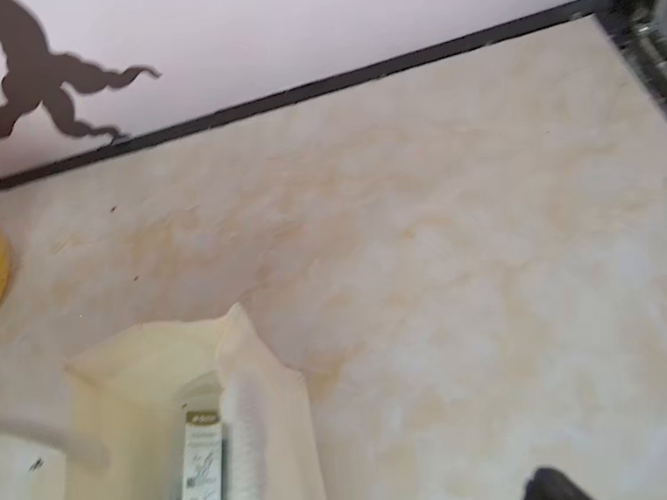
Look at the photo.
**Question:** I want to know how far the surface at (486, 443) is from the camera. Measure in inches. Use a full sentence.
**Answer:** The surface at (486, 443) lies at roughly 17.8 inches from the camera.

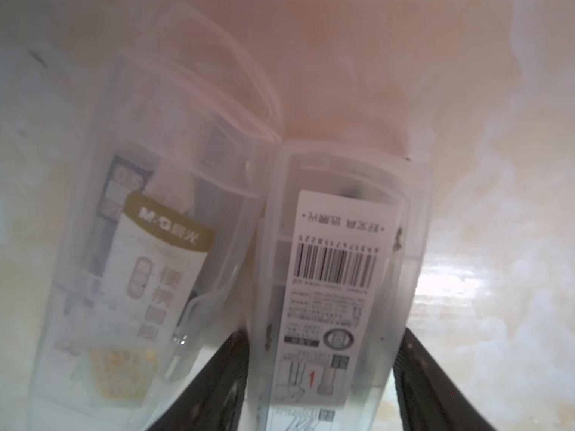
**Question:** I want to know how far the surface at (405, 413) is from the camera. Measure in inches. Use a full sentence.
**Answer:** The surface at (405, 413) lies at roughly 3.3 inches from the camera.

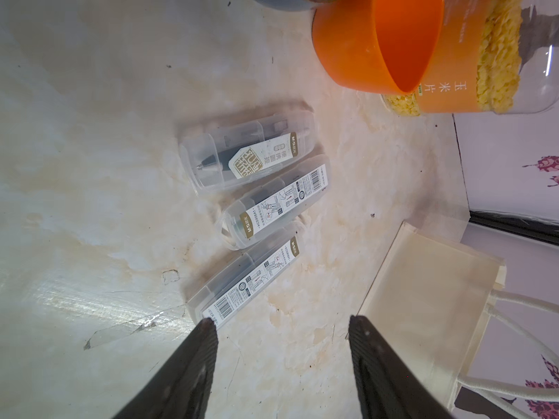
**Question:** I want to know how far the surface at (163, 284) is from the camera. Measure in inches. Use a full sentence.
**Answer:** The surface at (163, 284) lies at roughly 7.6 inches from the camera.

